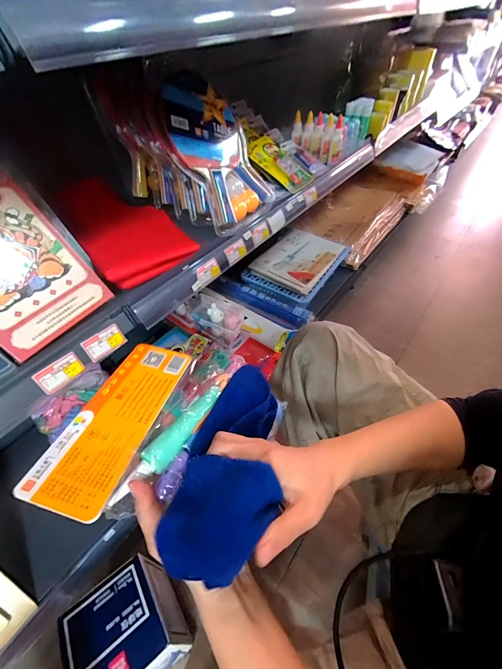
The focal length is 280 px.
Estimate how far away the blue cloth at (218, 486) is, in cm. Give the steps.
Edge pixels: (260, 370), (175, 579)
Actual size ≈ 23.0 cm
Size in the image = √((260 - 175)² + (579 - 370)²) = 226 px
Distance from the camera = focal length × actual size / size in the image = 280 × 23.0 / 226 = 28.5 cm
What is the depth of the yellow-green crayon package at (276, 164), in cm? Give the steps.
Edge pixels: (250, 142), (307, 185)
Actual size ≈ 16.9 cm
Size in the image = √((307 - 250)² + (185 - 142)²) = 71 px
Distance from the camera = focal length × actual size / size in the image = 280 × 16.9 / 71 = 66.6 cm
